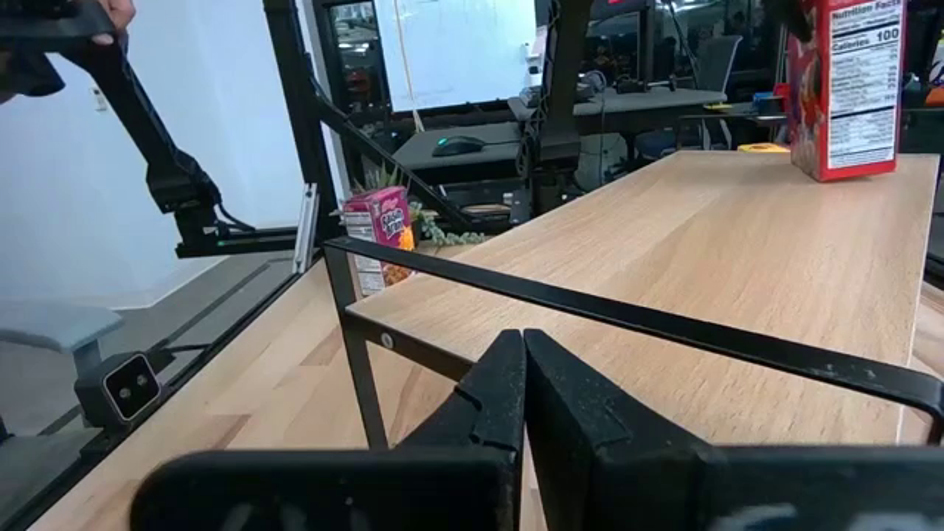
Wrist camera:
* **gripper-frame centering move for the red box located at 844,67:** 225mm right, 68mm up
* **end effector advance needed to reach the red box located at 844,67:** 240mm
